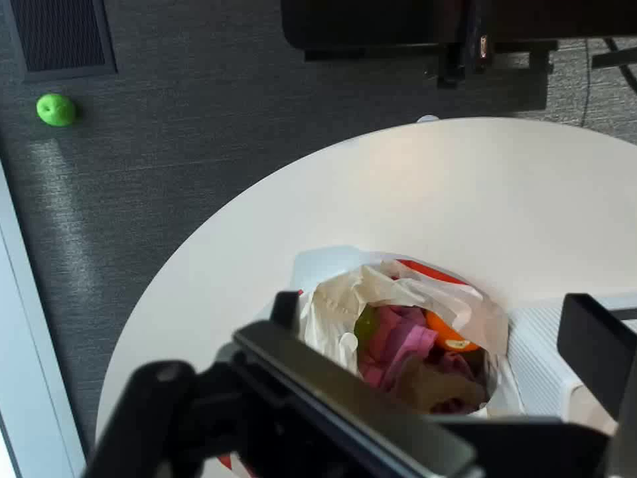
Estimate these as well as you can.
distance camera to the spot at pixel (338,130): 1343 mm.
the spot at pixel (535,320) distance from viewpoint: 592 mm.
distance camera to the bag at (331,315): 472 mm.
